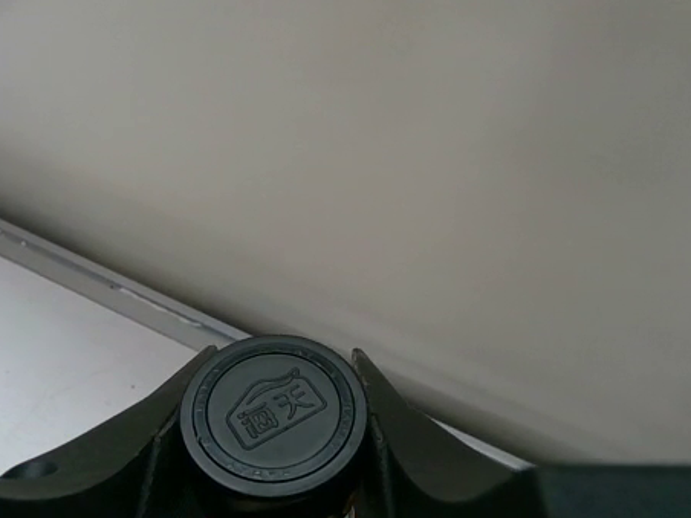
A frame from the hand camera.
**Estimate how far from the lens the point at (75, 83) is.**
47.2 centimeters

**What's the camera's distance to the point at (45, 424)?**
44.6 centimeters

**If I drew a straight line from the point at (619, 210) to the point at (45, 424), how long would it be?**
43.0 centimeters

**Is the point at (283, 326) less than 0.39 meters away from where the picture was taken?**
no

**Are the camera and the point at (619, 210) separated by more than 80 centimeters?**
no

